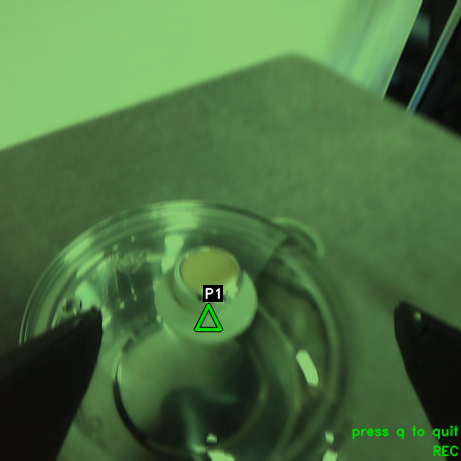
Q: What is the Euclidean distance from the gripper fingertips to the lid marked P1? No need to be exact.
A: About 165 mm.
